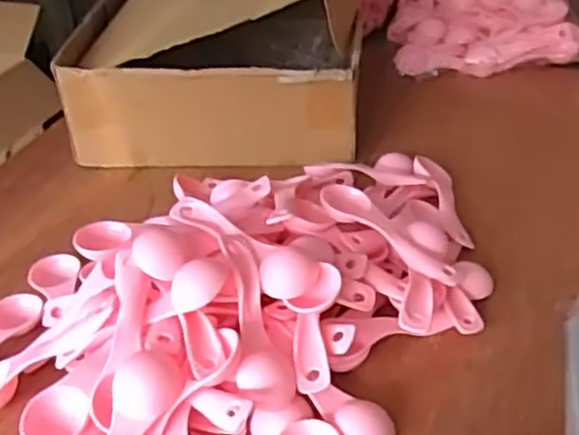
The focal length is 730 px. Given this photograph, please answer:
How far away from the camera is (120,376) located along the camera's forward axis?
408mm

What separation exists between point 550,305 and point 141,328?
0.276 metres

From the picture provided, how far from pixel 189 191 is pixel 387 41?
0.373m

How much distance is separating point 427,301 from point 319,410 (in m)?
0.098

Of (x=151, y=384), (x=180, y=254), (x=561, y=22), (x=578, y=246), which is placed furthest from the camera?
(x=561, y=22)

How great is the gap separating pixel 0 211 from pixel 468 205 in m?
0.413

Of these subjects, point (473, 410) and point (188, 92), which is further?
point (188, 92)

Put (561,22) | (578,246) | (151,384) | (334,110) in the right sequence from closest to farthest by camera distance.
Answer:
(151,384) → (578,246) → (334,110) → (561,22)

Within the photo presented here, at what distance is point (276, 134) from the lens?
67.6 cm

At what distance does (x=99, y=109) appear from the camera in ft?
2.183

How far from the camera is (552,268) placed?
0.533 metres

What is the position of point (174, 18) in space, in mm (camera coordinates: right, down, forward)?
(-112, -195, 712)

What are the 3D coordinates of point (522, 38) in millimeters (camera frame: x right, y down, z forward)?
(266, -204, 820)

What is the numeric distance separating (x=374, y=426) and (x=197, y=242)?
16.2cm

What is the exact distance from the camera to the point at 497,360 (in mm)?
461

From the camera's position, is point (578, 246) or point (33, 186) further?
point (33, 186)

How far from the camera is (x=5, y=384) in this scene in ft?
1.481

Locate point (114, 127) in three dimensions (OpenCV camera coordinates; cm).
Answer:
(-16.1, -8.3, 67.7)

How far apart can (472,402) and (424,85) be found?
464 mm

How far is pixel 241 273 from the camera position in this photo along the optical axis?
449 millimetres

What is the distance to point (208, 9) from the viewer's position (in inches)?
26.65

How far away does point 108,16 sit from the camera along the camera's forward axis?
2.610ft

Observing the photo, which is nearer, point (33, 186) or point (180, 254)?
point (180, 254)
